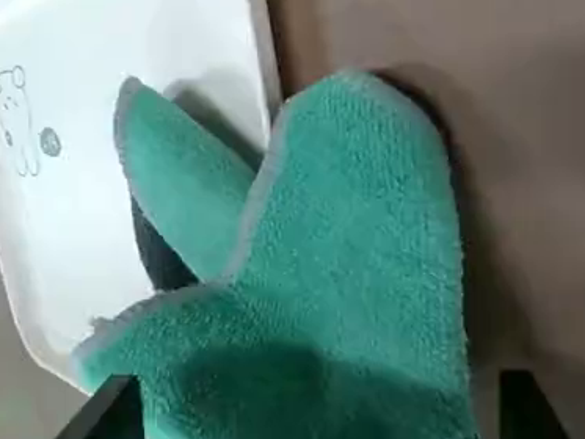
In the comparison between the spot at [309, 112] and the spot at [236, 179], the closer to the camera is the spot at [309, 112].
